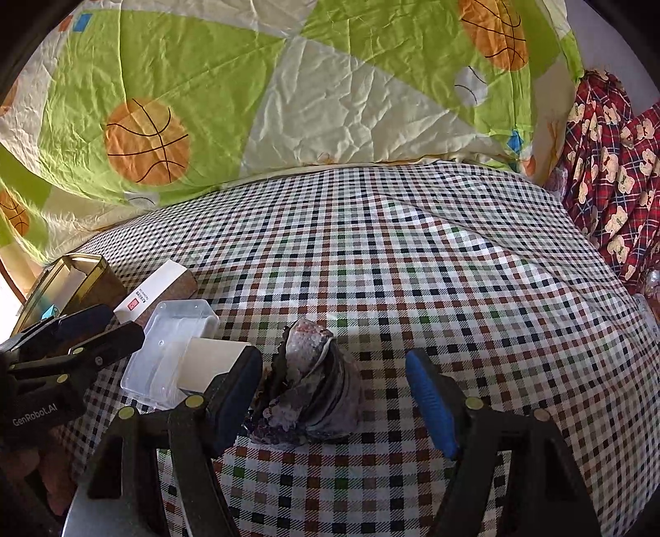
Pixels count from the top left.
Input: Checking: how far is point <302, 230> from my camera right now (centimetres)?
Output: 24.7 centimetres
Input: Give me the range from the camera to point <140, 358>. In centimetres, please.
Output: 12.9 centimetres
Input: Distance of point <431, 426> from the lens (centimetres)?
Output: 7.7 centimetres
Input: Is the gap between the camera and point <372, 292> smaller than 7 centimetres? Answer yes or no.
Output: No
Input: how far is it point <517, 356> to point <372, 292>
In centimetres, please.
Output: 11.2 centimetres
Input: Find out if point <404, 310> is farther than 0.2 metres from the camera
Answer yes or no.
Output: No
